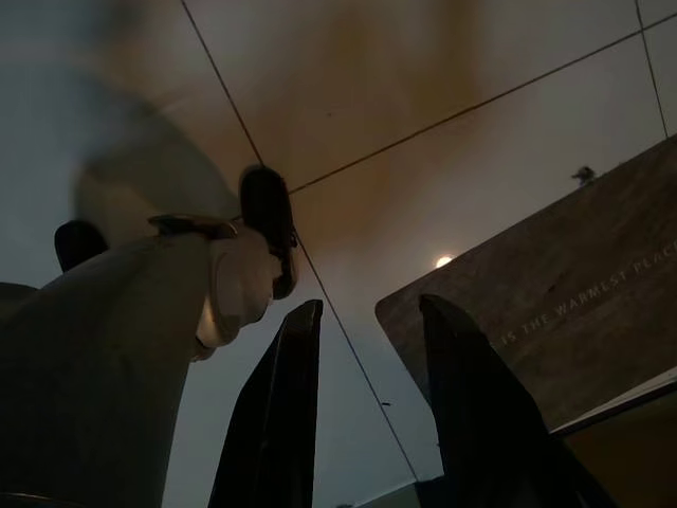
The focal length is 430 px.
The distance between the camera and the dark brown mat at (550, 307) comes out to 25.3 in.
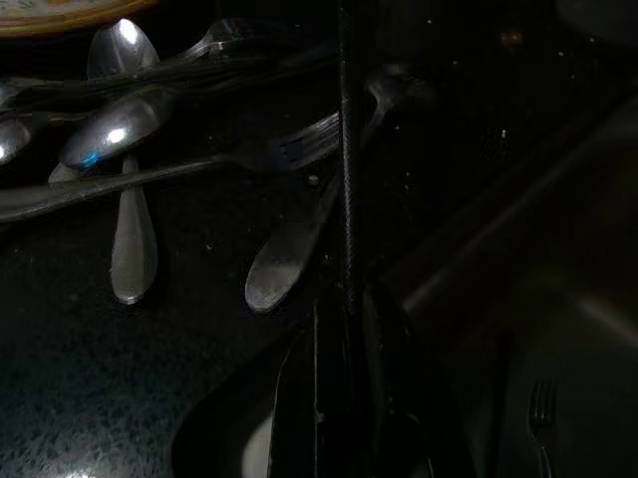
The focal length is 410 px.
The distance between the camera and the spot at pixel (214, 127) comes out to 8.3 in.
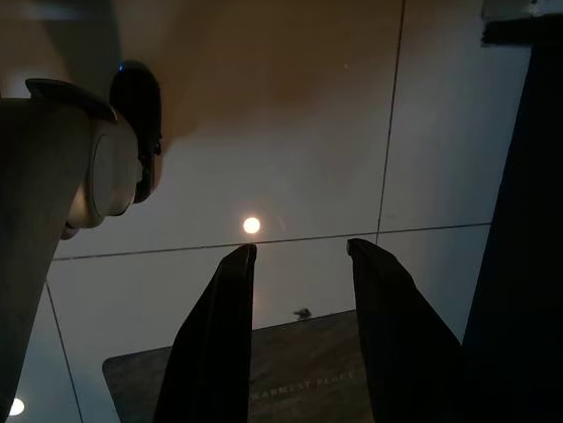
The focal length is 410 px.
The distance between the camera and the mat at (293, 384) comes out to 30.6 in.
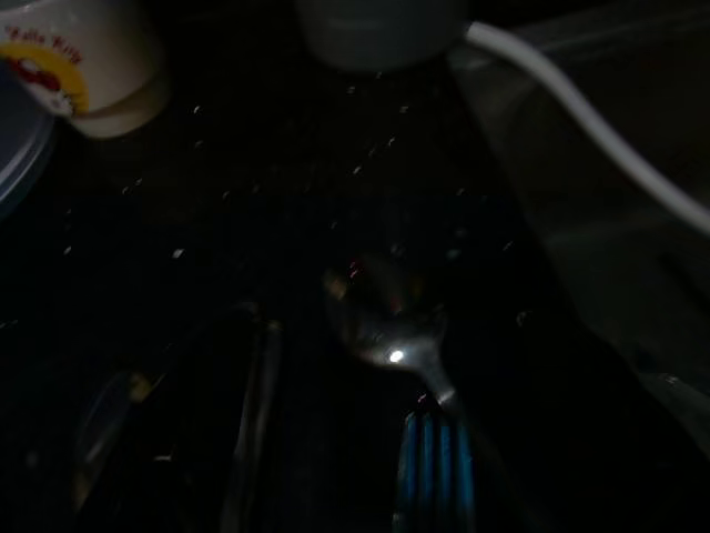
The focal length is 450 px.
The distance between the camera and the spot at pixel (343, 130) comes out to 9.7 in.
